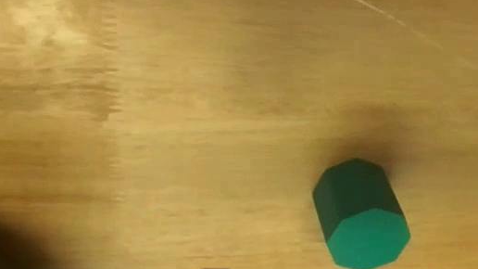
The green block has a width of 0.037 meters.
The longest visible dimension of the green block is 0.052 meters.
